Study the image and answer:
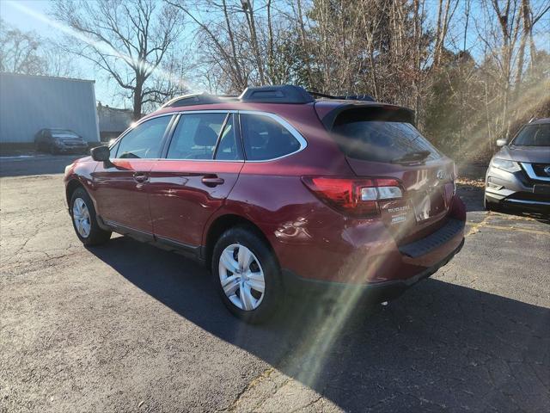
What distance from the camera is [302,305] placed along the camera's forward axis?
135 inches

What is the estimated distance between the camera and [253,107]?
10.4 ft

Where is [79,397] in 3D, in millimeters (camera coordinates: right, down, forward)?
(-1143, 1113, 2322)

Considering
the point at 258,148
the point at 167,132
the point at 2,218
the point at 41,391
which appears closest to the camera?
the point at 41,391

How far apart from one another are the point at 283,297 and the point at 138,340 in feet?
3.63

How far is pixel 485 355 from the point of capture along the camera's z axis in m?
2.66

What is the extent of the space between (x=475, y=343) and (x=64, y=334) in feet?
9.88

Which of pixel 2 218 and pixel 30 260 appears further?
pixel 2 218

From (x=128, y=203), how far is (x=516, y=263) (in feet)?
14.0

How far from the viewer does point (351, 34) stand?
9492 millimetres

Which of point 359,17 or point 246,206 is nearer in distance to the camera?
point 246,206

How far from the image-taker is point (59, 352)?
277cm

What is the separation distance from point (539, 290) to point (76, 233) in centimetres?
565

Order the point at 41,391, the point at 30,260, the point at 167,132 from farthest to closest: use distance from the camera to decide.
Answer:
the point at 30,260 → the point at 167,132 → the point at 41,391

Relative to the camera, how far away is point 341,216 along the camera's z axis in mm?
2467

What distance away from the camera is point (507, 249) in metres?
4.90

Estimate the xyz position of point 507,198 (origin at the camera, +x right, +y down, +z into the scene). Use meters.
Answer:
(3.58, -0.13, 6.12)

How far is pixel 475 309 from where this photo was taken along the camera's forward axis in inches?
131

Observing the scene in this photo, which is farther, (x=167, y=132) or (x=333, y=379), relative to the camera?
(x=167, y=132)

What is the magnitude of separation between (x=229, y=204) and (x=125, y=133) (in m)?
2.27

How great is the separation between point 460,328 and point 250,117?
7.52 feet

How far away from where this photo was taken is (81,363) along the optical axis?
264 cm

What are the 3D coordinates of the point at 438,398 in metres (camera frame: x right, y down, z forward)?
(0.93, 1.09, 2.24)
